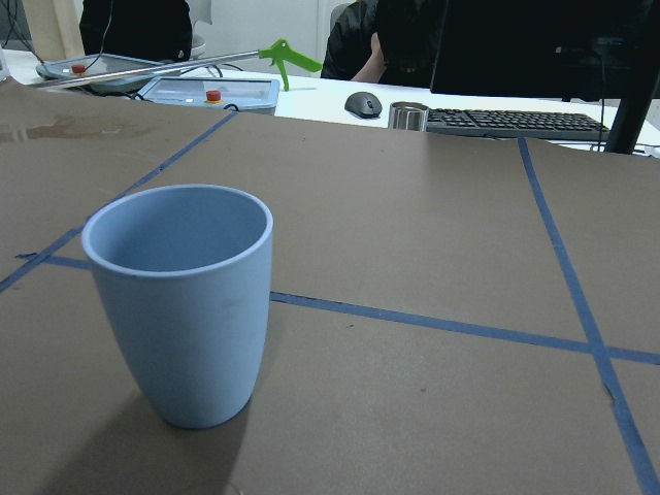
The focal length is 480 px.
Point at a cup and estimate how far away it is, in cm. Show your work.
Location: (179, 255)
Edges: (162, 188), (238, 410)
Apparent span = √((238 − 162)² + (410 − 188)²) = 235 px
True span ≈ 11.8 cm
Depth = focal length × true span / apparent span = 480 × 11.8 / 235 = 24.1 cm
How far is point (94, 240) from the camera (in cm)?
19.7
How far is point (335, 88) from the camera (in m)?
1.259
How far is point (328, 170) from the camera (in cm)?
53.5
